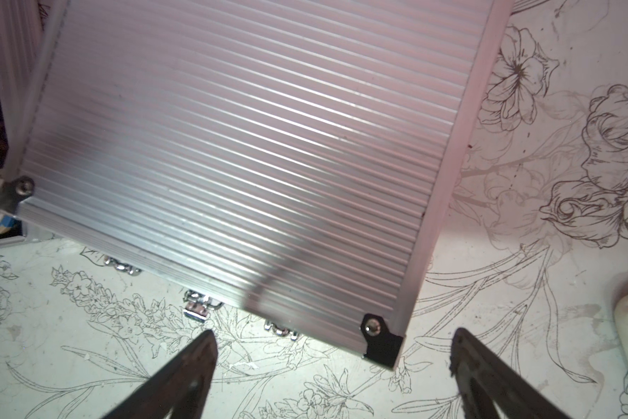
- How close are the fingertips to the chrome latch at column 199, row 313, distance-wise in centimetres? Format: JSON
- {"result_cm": 13.9}
